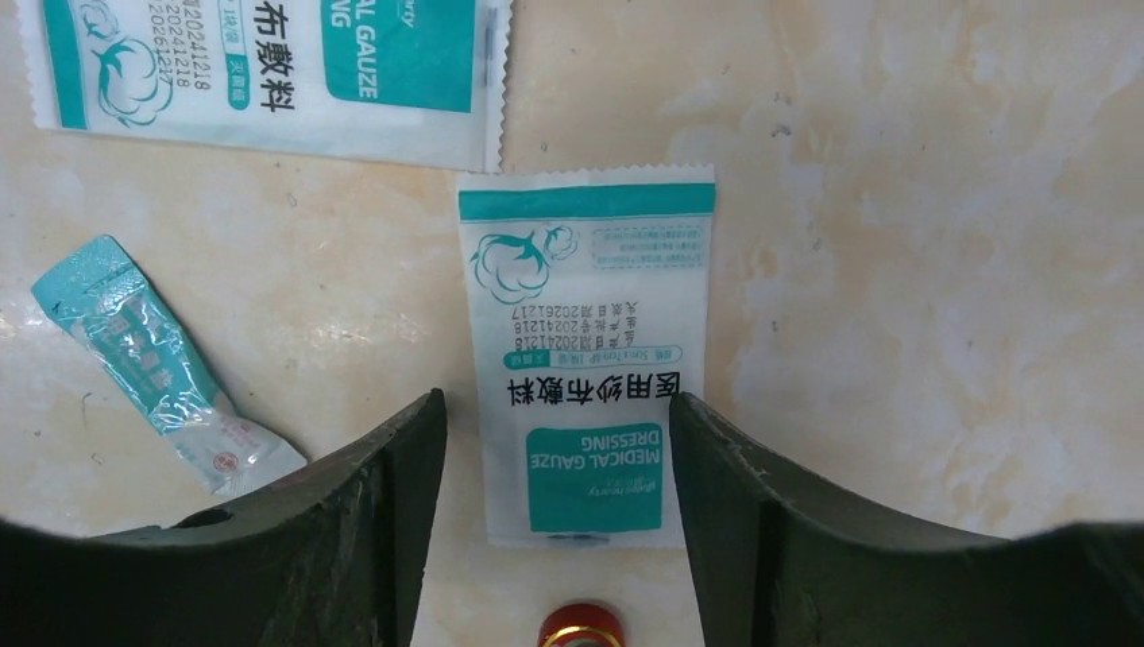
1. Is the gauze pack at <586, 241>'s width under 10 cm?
Yes
